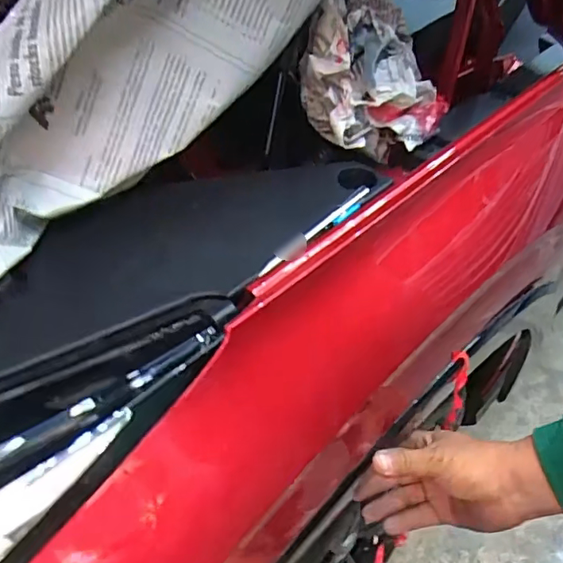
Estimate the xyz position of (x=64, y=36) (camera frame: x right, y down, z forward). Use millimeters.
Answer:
(-113, -129, 314)

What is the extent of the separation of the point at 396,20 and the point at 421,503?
447 millimetres

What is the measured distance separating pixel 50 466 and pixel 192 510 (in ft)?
0.588

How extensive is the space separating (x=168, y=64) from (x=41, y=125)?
0.307 feet

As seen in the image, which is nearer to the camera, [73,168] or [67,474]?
[67,474]

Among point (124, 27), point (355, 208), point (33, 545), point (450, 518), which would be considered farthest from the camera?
point (450, 518)

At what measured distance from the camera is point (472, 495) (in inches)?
16.84

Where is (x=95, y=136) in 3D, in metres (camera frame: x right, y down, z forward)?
(-0.124, -0.096, 0.391)

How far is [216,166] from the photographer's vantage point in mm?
543

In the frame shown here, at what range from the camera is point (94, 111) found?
0.387 m

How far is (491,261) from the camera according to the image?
0.589 metres

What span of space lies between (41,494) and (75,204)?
19.7cm

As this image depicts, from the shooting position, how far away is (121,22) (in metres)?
0.356

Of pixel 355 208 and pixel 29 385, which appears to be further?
pixel 355 208

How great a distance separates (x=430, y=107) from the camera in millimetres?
500

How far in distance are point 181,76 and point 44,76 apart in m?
0.100

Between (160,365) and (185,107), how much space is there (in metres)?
0.190

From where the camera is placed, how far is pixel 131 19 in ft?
1.178

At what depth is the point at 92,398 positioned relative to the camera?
31.1 cm

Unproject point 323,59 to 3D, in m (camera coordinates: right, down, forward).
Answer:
(0.036, -0.173, 0.439)

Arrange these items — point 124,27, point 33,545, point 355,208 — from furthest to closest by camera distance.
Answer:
point 355,208 → point 124,27 → point 33,545

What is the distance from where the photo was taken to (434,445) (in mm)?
459

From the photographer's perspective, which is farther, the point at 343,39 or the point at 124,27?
the point at 343,39
